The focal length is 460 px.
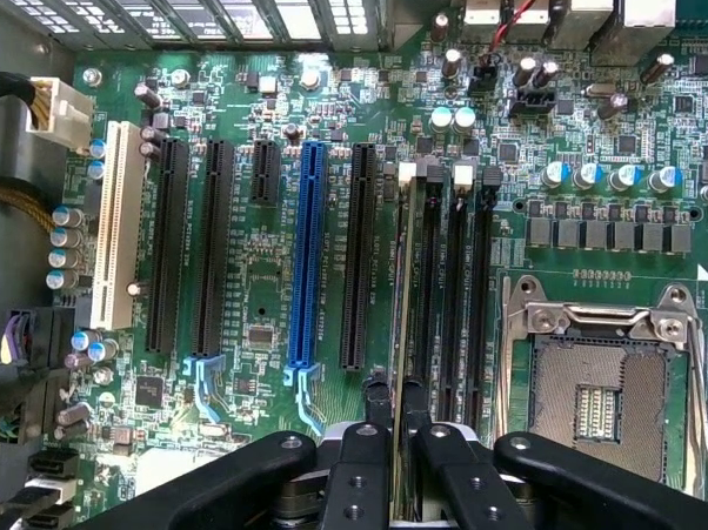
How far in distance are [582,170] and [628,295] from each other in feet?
0.169

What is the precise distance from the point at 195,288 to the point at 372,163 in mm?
91

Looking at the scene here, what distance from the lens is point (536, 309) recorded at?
17.7 cm

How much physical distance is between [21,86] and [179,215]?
6.9 centimetres

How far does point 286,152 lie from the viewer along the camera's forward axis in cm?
19.6

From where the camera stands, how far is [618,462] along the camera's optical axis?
173 millimetres

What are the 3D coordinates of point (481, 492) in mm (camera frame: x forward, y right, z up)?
(82, 23, -41)

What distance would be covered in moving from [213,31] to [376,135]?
8.0cm

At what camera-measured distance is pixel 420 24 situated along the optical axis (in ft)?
0.629

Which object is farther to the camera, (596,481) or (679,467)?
(679,467)

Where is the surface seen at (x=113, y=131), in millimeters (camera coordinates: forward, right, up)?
(188, -98, 55)

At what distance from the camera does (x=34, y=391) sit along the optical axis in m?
0.182

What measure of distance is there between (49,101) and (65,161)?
0.110 feet

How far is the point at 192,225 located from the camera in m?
0.199

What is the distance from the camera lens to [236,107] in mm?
200

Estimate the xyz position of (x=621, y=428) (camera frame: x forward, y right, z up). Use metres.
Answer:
(0.174, 0.102, -0.062)

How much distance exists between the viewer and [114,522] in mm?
73

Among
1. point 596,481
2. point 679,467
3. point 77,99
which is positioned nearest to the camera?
point 596,481

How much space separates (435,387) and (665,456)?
89 mm

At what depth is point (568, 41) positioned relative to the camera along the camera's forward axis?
179 millimetres

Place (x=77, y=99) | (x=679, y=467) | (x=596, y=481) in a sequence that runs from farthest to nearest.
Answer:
(x=77, y=99) → (x=679, y=467) → (x=596, y=481)

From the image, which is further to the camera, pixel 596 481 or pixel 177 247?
pixel 177 247
